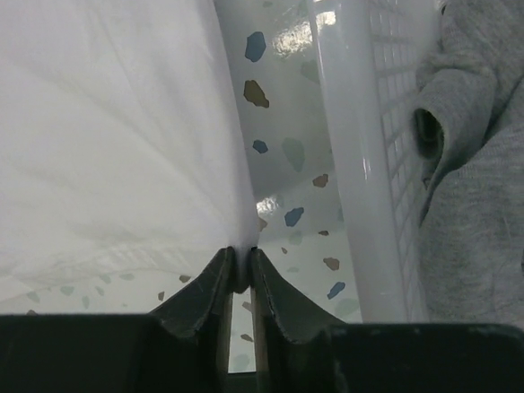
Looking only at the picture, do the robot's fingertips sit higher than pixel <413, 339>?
Yes.

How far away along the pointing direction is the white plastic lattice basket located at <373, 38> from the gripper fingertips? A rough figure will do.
About 19 millimeters, forward only.

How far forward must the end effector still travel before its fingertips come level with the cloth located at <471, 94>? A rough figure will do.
Close to 41 millimeters.

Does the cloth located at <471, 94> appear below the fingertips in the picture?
No.

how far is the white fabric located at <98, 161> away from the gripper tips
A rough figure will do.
About 163 millimeters from the white fabric located at <98, 161>.

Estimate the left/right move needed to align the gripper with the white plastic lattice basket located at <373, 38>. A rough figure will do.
That's 38 millimeters to the right.

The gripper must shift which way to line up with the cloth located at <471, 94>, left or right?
The answer is right.

